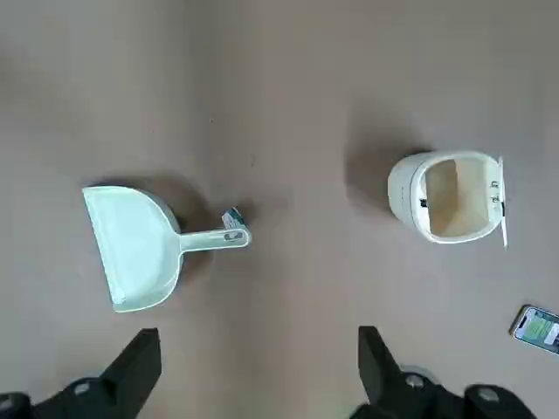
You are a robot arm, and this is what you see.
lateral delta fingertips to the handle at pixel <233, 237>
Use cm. Left 6.8 centimeters.
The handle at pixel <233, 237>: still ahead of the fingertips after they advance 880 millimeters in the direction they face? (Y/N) N.
